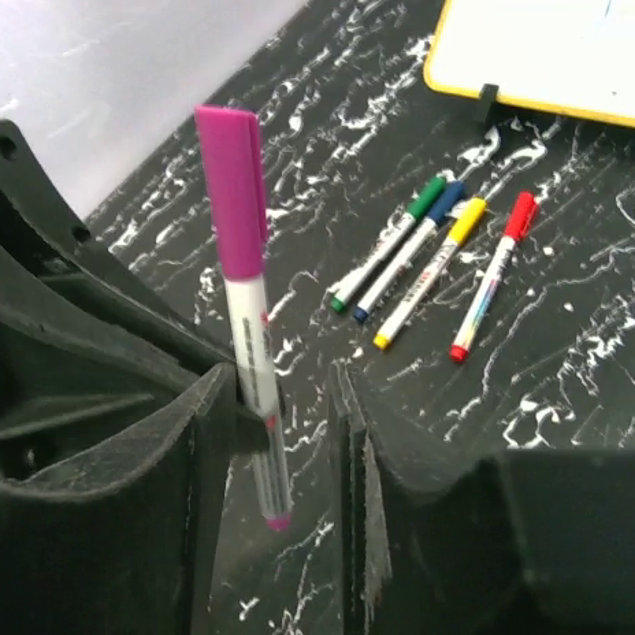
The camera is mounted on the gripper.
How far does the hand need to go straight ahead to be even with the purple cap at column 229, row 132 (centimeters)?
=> The purple cap at column 229, row 132: 2.0 cm.
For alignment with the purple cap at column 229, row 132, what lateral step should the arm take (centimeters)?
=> Should be 0.9 cm left.
